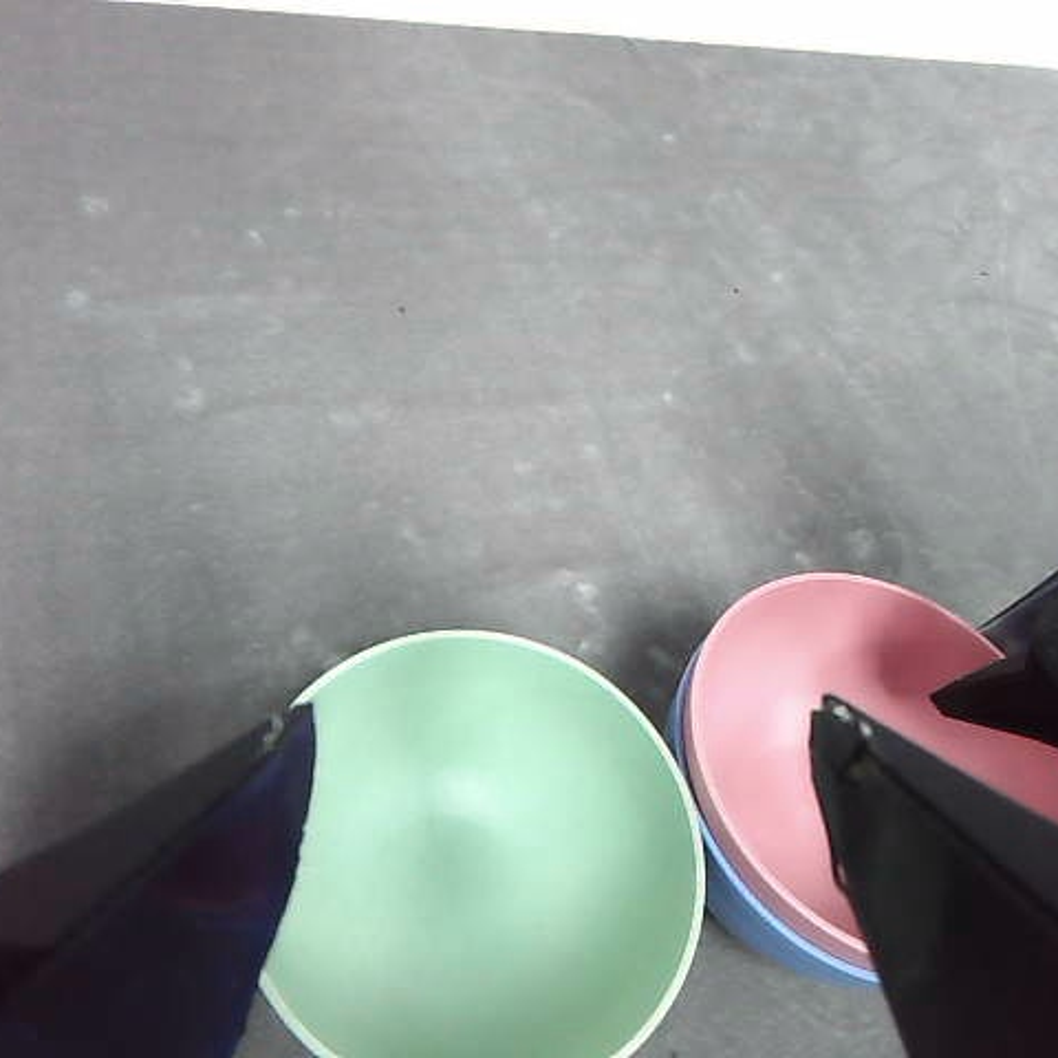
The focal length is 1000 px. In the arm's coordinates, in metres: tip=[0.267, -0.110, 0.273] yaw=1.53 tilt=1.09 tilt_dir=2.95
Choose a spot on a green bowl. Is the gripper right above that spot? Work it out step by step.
Green bowl: pixel (486, 847)
Going straight down, the gripper lands: below the picture
Gap right in the picture ≈ 0.035 m
Gap up in the picture ≈ 0.089 m
Picture right, in the arm's axes = (cos(yaw), sin(yaw)) = (cos(1.53), sin(1.53)) = (0.041, 0.999)
Picture up, in the arm's axes = (-sin(yaw), cos(yaw)) = (-0.999, 0.041)
Move = gap right × picture right + gap up × picture up = 0.035 × (0.041, 0.999) + 0.089 × (-0.999, 0.041) = (-0.087, 0.039) m
Target = tip + move = (0.267, -0.110) + (-0.087, 0.039) = (0.180, -0.071) m
Distance to move = √((-0.087)² + 0.039²) = 0.095 m
Lined up (within 0.02 m)? 0.095 ≥ 0.02, so no
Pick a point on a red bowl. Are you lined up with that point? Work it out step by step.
Red bowl: pixel (781, 684)
Going straight down, the gripper lands: below the picture
Gap right in the picture ≈ 0.155 m
Gap up in the picture ≈ 0.162 m
Picture right, in the arm's axes = (cos(yaw), sin(yaw)) = (cos(1.53), sin(1.53)) = (0.041, 0.999)
Picture up, in the arm's axes = (-sin(yaw), cos(yaw)) = (-0.999, 0.041)
Move = gap right × picture right + gap up × picture up = 0.155 × (0.041, 0.999) + 0.162 × (-0.999, 0.041) = (-0.155, 0.161) m
Target = tip + move = (0.267, -0.110) + (-0.155, 0.161) = (0.112, 0.051) m
Distance to move = √((-0.155)² + 0.161²) = 0.223 m
Lined up (within 0.02 m)? 0.223 ≥ 0.02, so no
